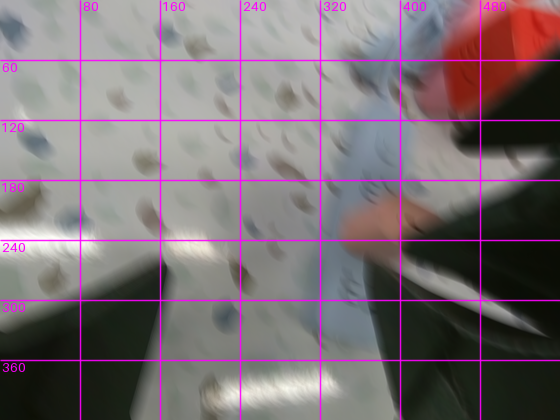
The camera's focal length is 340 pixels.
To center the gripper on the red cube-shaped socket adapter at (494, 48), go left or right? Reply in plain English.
Right, judging by the image.
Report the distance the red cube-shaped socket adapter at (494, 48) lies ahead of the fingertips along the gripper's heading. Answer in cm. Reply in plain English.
It's 16.7 centimeters.
